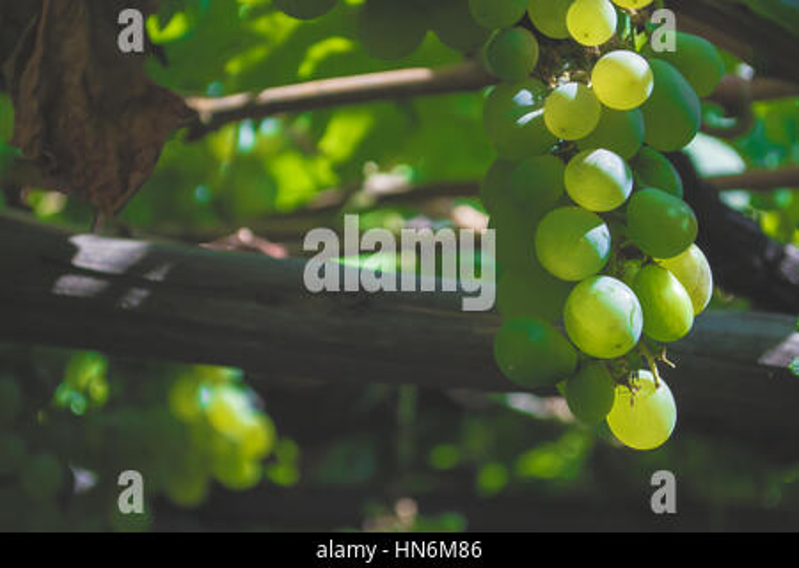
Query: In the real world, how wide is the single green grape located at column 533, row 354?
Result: 1.8 cm
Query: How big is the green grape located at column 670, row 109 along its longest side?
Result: 2.0 cm
